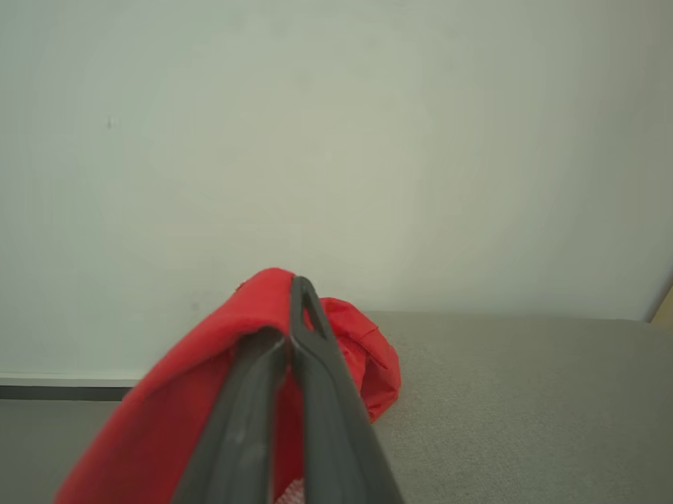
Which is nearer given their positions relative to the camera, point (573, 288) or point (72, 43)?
point (72, 43)

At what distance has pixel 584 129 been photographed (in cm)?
71.0

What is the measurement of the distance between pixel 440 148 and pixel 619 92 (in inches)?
14.43

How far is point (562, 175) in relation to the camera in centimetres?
73.8

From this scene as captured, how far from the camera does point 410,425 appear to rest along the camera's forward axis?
363mm

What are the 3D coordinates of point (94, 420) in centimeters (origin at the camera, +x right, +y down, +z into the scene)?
(-49.6, 34.6, 61.4)

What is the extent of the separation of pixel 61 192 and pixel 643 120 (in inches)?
44.10

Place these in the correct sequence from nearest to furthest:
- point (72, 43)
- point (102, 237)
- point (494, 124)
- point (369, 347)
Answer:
point (369, 347), point (72, 43), point (102, 237), point (494, 124)

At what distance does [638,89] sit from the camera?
70.0 centimetres

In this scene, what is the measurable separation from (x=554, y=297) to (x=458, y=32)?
0.638 meters

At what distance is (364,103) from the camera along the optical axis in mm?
607

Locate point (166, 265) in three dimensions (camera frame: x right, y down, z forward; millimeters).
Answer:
(-325, 25, 618)

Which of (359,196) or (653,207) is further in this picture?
(653,207)

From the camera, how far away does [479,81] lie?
63.5 cm

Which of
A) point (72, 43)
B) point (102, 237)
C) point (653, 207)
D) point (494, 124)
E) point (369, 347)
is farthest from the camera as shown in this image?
point (653, 207)

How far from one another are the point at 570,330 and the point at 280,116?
0.681 meters

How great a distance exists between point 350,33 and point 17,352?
0.874m

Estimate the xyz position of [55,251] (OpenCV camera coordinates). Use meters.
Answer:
(-0.512, -0.003, 0.560)

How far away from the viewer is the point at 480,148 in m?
0.681

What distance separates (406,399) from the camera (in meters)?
0.403

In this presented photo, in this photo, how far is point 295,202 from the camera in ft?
2.091

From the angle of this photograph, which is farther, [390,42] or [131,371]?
[131,371]

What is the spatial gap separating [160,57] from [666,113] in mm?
973
